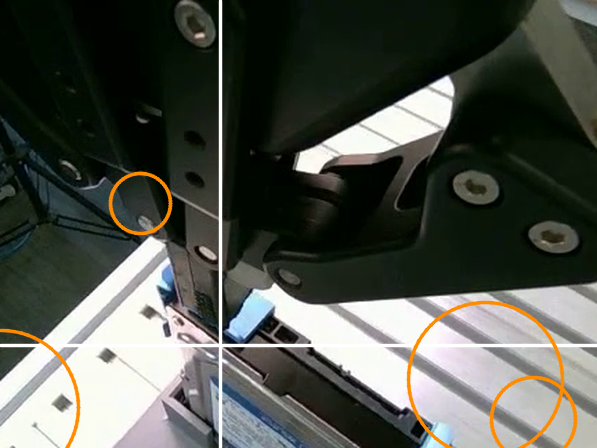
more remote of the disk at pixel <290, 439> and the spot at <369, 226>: The disk at pixel <290, 439>.
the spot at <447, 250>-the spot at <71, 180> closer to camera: The spot at <447, 250>.
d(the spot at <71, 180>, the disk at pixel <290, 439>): 14.0 centimeters.
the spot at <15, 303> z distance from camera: 120.9 centimeters.
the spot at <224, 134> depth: 8.1 centimeters.
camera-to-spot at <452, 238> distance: 8.5 centimeters.
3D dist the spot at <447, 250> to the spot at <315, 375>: 11.3 centimeters.
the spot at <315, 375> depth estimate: 18.8 centimeters.
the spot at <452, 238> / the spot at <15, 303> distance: 132.6 centimeters.
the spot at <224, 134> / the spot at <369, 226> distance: 3.4 centimeters.
